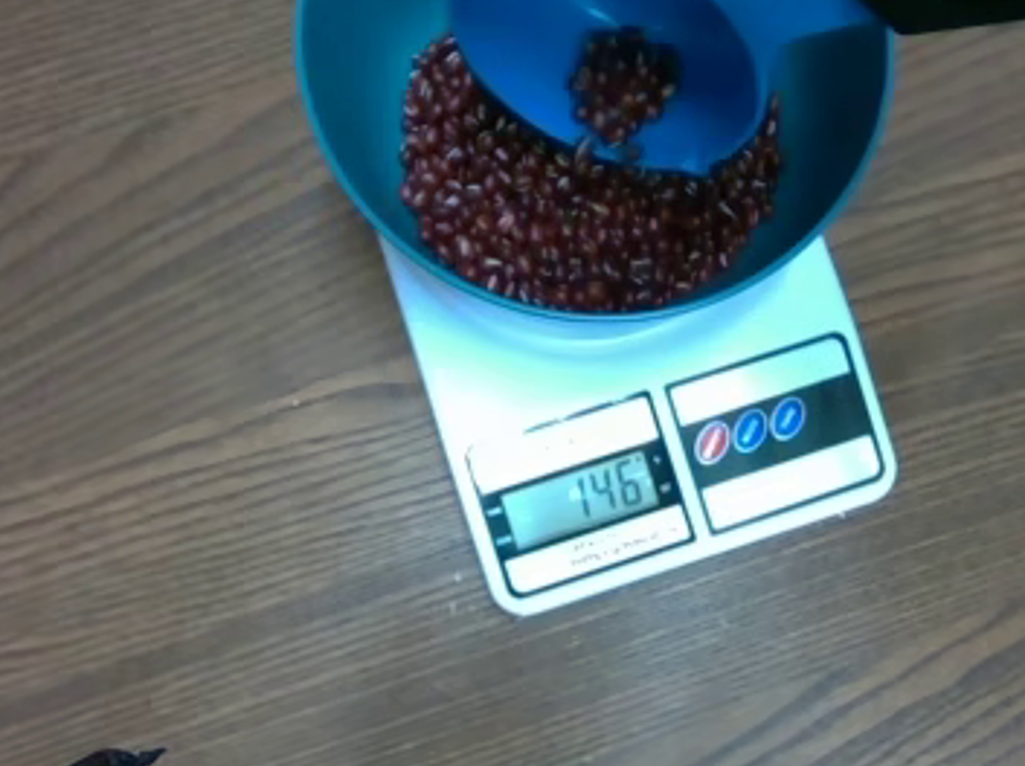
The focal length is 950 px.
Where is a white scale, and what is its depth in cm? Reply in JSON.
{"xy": [663, 439], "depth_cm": 33.6}
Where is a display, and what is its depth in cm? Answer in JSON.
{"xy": [599, 491], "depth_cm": 33.4}
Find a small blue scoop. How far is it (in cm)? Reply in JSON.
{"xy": [553, 4], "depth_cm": 28.4}
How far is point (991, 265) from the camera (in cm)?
37.1
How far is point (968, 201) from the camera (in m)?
0.37
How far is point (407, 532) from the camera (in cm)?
34.6
